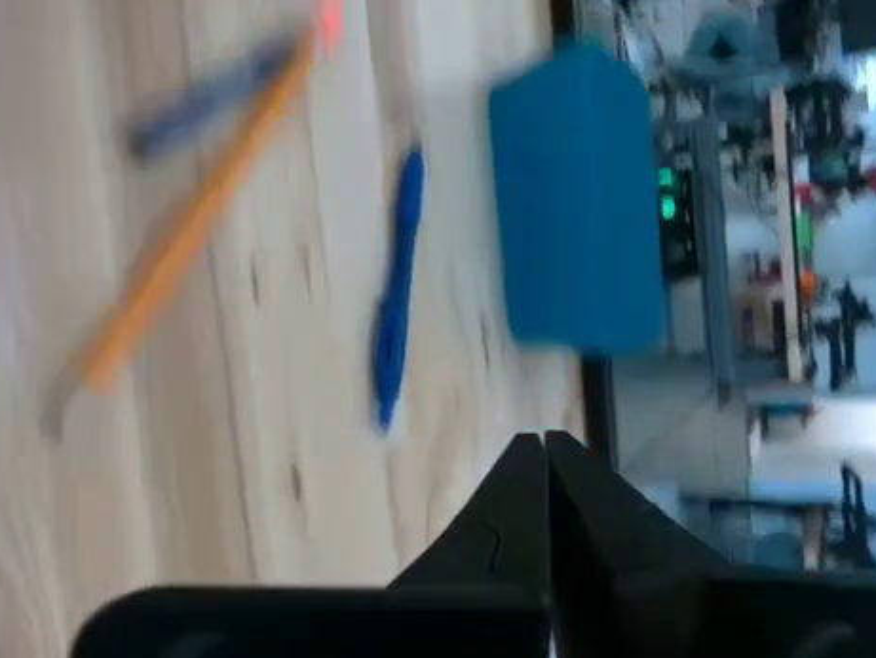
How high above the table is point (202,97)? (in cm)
0.0
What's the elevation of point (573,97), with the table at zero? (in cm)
5.6
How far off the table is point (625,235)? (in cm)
4.8
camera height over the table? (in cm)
17.9
